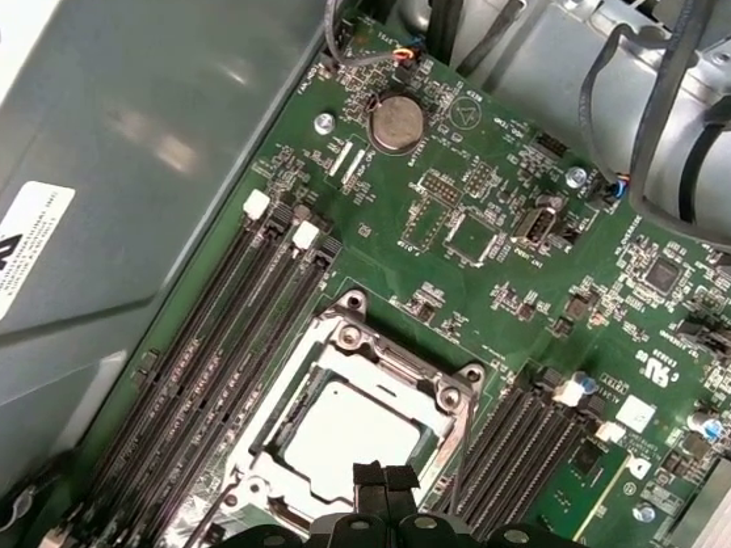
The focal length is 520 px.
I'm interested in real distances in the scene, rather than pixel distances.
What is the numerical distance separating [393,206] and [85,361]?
121 mm

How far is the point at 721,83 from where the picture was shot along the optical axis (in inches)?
8.49

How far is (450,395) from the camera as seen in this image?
0.202 metres

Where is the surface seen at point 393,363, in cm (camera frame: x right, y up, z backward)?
(1.1, -3.5, -20.1)

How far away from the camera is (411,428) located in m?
0.199

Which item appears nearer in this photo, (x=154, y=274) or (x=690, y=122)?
(x=154, y=274)

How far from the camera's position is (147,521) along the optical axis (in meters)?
0.202

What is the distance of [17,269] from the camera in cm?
9.5

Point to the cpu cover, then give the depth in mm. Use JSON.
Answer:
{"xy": [386, 365], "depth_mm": 200}

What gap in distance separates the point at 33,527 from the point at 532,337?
214 mm

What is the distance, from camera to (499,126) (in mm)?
205

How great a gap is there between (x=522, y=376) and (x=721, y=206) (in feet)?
0.379

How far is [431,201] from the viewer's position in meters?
0.205

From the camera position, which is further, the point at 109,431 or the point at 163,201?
the point at 109,431

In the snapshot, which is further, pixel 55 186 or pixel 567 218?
pixel 567 218

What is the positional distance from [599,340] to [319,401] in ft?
0.377

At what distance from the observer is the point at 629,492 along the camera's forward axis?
0.702 feet

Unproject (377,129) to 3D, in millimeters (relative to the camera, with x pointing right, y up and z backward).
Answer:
(4, 55, -196)
